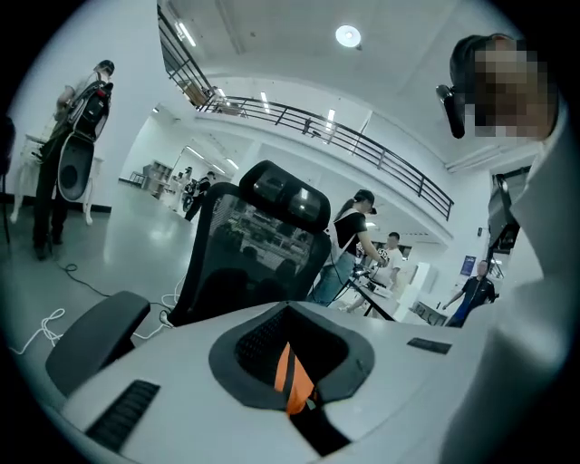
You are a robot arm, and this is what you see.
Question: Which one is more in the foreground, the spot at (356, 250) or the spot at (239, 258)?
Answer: The spot at (239, 258), it seems.

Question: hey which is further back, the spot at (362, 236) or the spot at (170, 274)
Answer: My answer is the spot at (170, 274).

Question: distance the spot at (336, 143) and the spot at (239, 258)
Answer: 3187mm

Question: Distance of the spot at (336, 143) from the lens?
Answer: I'd estimate 2595mm.

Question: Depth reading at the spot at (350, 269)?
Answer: Maybe 1041mm.

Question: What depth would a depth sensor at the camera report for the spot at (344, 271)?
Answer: Roughly 1024mm from the viewpoint.

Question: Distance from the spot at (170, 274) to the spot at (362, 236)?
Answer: ~1859mm

